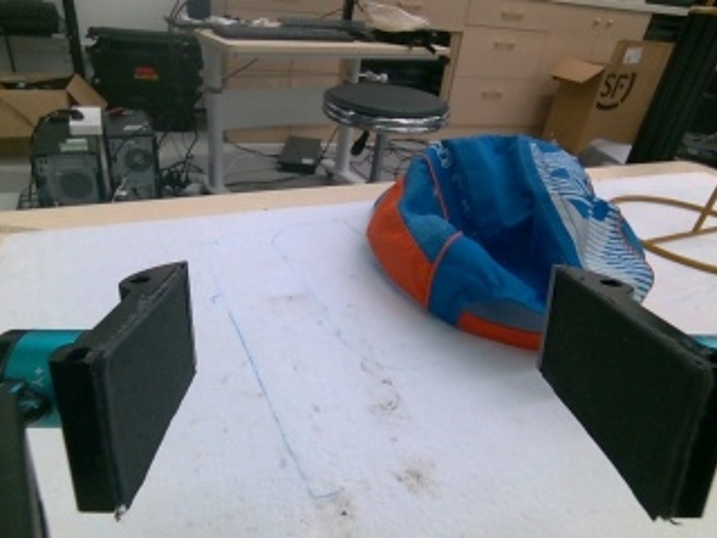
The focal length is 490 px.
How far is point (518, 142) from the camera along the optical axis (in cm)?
33.9

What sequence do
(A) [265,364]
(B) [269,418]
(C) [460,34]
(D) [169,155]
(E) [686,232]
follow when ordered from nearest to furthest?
1. (B) [269,418]
2. (A) [265,364]
3. (E) [686,232]
4. (D) [169,155]
5. (C) [460,34]

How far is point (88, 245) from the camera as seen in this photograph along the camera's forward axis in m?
0.325

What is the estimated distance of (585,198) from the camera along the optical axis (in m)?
0.285

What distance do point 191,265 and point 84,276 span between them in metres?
0.067

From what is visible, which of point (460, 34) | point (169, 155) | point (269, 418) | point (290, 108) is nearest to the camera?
point (269, 418)

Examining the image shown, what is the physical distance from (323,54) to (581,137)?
2.008 metres

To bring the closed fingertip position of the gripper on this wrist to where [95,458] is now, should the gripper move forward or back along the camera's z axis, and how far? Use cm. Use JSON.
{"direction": "back", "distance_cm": 4.6}

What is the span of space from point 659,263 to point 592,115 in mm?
2738

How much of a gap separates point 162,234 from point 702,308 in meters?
0.389

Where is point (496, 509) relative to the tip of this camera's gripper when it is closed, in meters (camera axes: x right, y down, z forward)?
(0.054, 0.088, 0.083)

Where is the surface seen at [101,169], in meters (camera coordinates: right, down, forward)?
(-0.733, -0.285, 1.330)

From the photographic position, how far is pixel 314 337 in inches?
10.75

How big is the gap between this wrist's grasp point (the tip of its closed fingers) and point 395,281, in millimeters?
222

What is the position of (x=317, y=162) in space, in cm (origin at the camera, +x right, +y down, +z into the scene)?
(-19.9, -50.0, 228.2)

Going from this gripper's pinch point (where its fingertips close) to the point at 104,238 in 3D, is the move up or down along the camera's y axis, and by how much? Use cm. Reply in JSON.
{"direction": "up", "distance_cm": 2.9}

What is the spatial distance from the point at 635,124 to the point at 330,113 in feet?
7.996

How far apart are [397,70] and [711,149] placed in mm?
2169

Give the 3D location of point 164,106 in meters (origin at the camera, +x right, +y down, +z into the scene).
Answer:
(-1.046, -0.876, 2.539)

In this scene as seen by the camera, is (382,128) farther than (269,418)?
Yes

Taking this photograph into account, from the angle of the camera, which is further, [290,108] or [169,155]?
[169,155]

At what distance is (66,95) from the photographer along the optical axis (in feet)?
6.553

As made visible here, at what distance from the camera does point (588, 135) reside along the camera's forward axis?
9.371ft

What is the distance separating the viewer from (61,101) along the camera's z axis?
199.9 cm

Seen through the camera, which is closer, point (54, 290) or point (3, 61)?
point (54, 290)

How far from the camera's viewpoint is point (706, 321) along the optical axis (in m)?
0.342

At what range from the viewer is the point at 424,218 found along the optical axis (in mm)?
312
